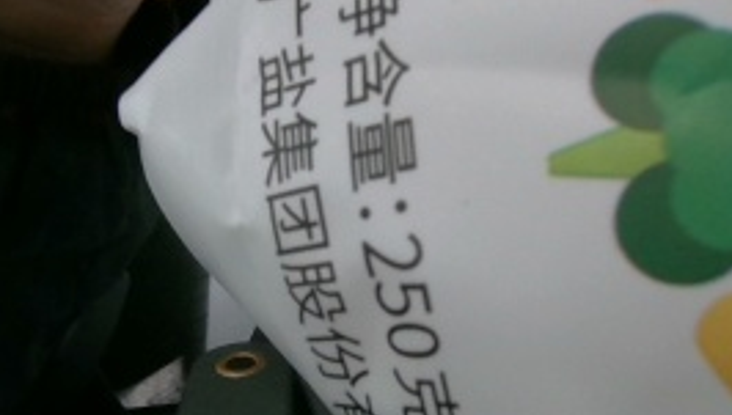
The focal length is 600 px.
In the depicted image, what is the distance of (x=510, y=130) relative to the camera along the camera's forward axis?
56mm

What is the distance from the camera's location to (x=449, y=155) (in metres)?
0.058

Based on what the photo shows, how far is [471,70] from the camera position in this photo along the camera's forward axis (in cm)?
5.8

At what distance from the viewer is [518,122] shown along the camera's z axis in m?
0.056

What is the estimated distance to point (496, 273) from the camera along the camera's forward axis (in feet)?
0.184

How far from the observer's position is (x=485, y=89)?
0.057 meters

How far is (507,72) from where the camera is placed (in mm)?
57
